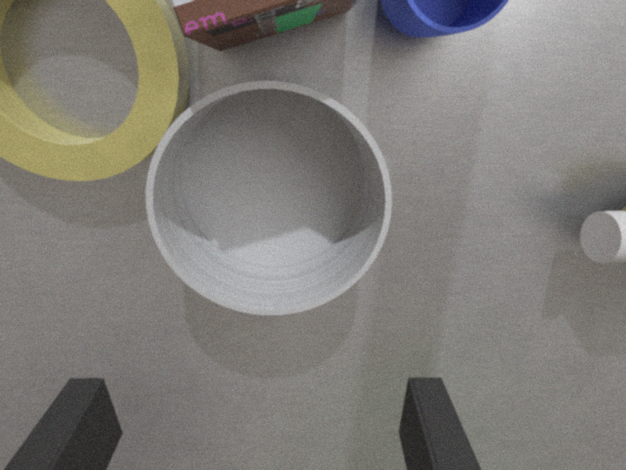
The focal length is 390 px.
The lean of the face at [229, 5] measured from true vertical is 90 deg.
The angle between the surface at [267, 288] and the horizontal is 90 deg.
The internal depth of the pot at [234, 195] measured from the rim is 5 centimetres.
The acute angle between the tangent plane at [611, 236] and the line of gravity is 0 deg.
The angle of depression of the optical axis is 68 deg.
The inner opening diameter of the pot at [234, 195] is 11 centimetres.
